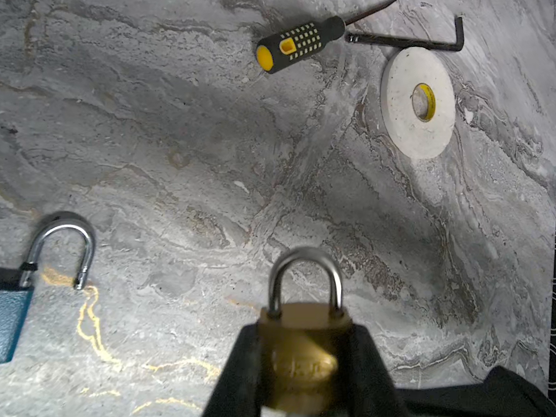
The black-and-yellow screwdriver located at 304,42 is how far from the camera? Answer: roughly 247 mm
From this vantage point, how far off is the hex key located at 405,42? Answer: roughly 334 mm
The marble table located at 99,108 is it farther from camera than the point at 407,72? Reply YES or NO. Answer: NO
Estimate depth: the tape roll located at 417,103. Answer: roughly 352 mm
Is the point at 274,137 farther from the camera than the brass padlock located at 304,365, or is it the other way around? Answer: the point at 274,137
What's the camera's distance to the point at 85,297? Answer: roughly 220 mm
